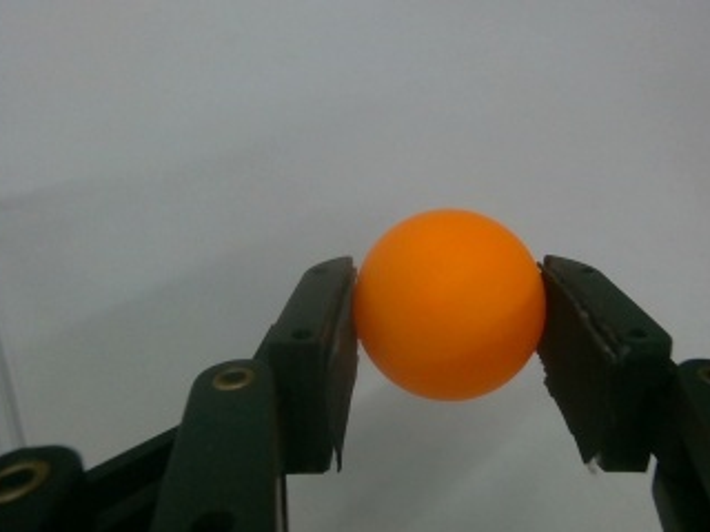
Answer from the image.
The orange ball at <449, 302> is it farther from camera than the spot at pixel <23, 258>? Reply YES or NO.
NO.

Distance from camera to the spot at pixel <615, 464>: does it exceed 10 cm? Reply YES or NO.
NO.

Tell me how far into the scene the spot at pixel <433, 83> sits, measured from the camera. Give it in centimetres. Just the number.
24.9

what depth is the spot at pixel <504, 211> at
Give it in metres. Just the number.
0.214

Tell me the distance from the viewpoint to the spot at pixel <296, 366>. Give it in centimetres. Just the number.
7.2

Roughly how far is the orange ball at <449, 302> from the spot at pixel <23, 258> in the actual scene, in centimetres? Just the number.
15.9

